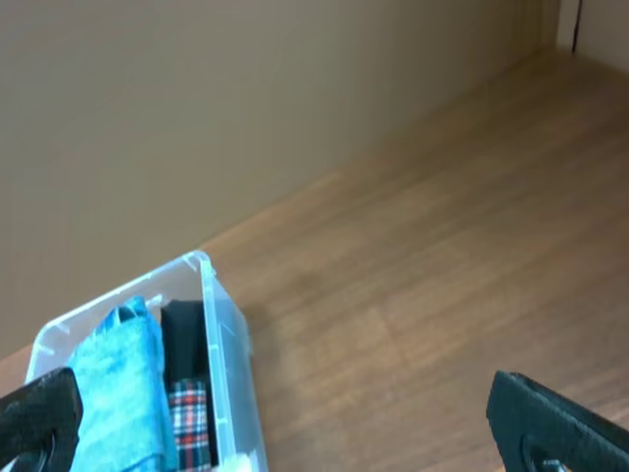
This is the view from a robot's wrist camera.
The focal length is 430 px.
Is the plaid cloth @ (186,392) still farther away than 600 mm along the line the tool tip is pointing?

no

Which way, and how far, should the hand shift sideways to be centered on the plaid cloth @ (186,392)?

That's 113 mm left.

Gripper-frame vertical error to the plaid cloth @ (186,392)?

The gripper should go 259 mm down.

